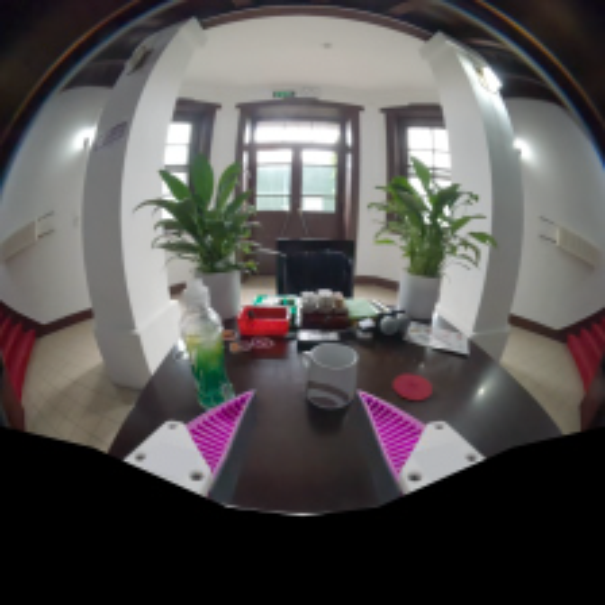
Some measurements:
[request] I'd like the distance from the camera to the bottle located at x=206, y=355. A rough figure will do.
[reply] 0.32 metres, roughly.
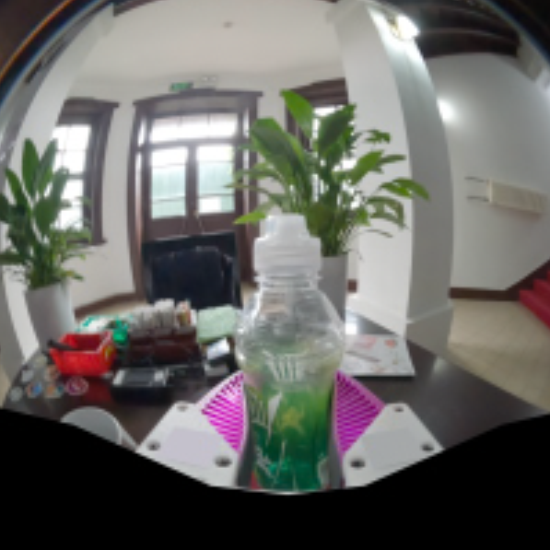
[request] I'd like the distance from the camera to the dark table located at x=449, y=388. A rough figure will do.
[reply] 0.26 metres, roughly.
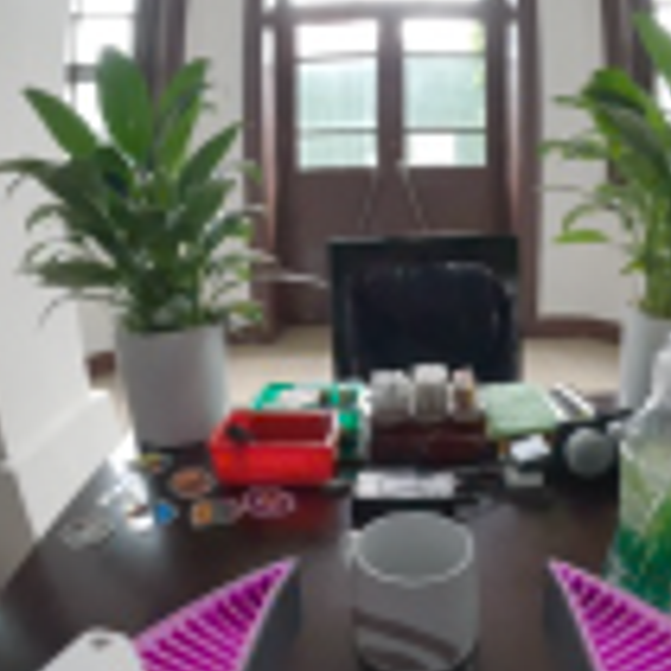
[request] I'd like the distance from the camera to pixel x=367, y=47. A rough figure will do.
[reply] 3.42 metres, roughly.
